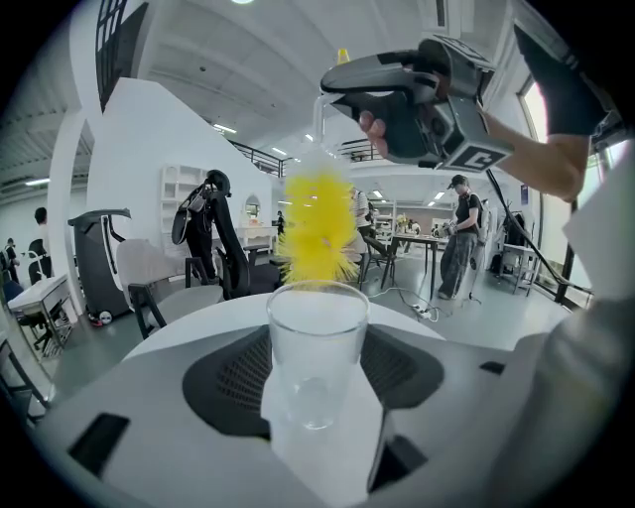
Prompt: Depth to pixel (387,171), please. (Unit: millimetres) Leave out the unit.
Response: 3671

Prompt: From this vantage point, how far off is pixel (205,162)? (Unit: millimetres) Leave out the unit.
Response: 2200

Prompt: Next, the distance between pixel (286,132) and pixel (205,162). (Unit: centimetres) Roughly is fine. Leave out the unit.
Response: 516

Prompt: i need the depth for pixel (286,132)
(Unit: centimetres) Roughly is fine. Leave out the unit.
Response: 564

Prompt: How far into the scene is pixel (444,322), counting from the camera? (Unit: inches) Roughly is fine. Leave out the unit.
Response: 43

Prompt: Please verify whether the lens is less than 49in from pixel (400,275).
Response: Nope.

